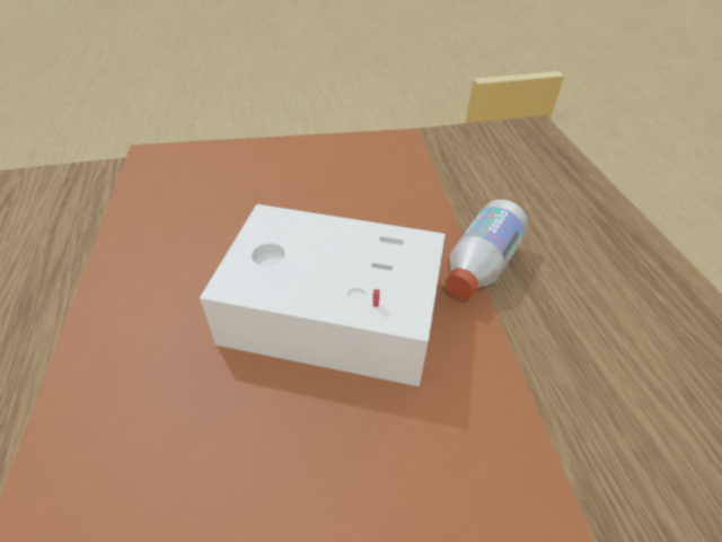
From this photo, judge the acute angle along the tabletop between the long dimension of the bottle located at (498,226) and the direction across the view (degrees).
57
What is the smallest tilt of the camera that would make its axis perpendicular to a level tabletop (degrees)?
44
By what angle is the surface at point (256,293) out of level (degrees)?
0
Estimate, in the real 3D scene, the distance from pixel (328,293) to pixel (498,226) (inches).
8
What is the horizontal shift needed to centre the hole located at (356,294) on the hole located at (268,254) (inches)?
4
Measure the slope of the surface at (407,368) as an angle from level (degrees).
90
